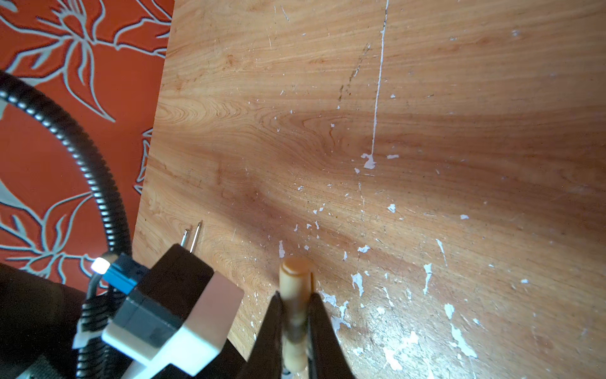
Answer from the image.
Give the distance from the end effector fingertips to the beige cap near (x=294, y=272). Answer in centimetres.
2.2 cm
